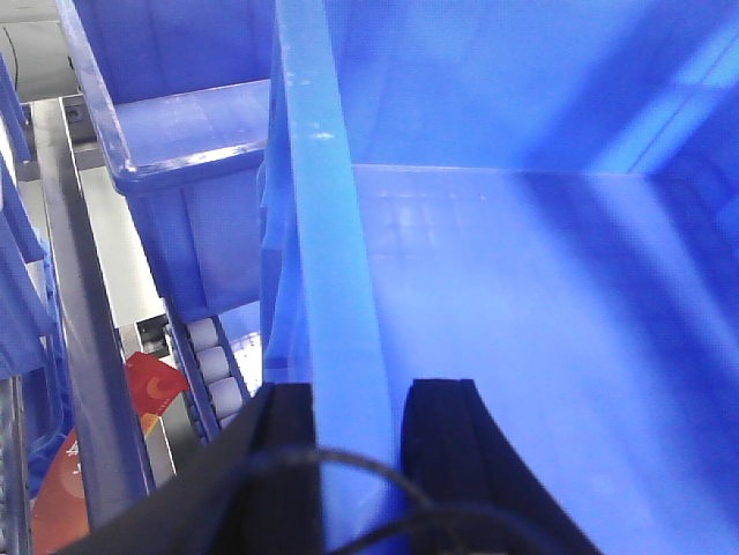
For the spot at pixel (x=680, y=198) and the spot at pixel (x=558, y=87), how much farther from the camera is the first?
69mm.
